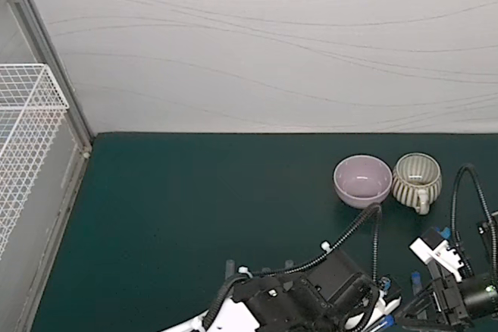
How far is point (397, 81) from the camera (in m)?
1.186
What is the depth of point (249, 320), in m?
0.543
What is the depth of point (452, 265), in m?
0.799
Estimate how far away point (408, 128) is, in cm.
129.3
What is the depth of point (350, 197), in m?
1.062
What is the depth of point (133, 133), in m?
1.264
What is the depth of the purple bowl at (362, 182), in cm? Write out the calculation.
Edge pixels: (332, 182), (391, 182)
True span ≈ 11.7 cm
Apparent span = 391 − 332 = 59 px
Focal length ≈ 550 px
Depth = focal length × true span ÷ apparent span = 550 × 11.7 ÷ 59 = 109.1 cm
